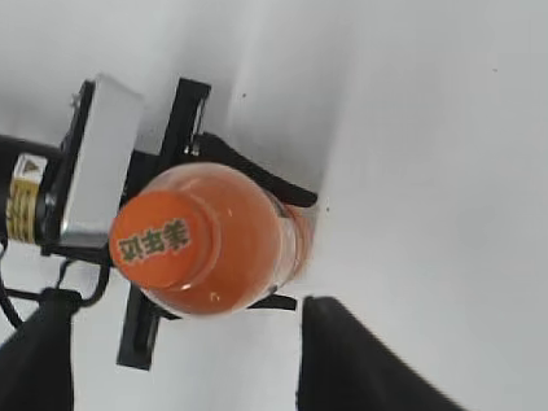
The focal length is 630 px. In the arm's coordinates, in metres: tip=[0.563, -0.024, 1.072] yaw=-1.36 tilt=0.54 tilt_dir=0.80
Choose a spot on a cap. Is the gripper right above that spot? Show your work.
Cap: at (159, 243)
Where the gripper would land: (326, 264)
Offset right in the image ≈ -0.028 m
Offset up in the image ≈ 0.019 m
Image right, in the arm's axes = (cos(yaw), sin(yaw)) = (cos(-1.36), sin(-1.36)) = (0.209, -0.978)
Image up, in the arm's axes = (-sin(yaw), cos(yaw)) = (0.978, 0.209)
Move = offset right · image right + offset up · image up = -0.028 · (0.209, -0.978) + 0.019 · (0.978, 0.209) = (0.013, 0.031) m
Goal = tip + move = (0.563, -0.024) + (0.013, 0.031) = (0.576, 0.007) m
Distance to move = √(0.013² + 0.031²) = 0.034 m
Lined up (within 0.02 m)? 0.034 ≥ 0.02, so no
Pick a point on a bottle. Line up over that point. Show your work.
Bottle: at (262, 245)
Where the gripper would land: (326, 264)
Offset right in the image ≈ -0.004 m
Offset up in the image ≈ 0.017 m
Image right, in the arm's axes = (cos(yaw), sin(yaw)) = (cos(-1.36), sin(-1.36)) = (0.209, -0.978)
Image up, in the arm's axes = (-sin(yaw), cos(yaw)) = (0.978, 0.209)
Move = offset right · image right + offset up · image up = -0.004 · (0.209, -0.978) + 0.017 · (0.978, 0.209) = (0.016, 0.007) m
Goal = tip + move = (0.563, -0.024) + (0.016, 0.007) = (0.579, -0.017) m
Distance to move = √(0.016² + 0.007²) = 0.017 m
Already lined up (within 0.02 m)? 0.017 < 0.02, so yes
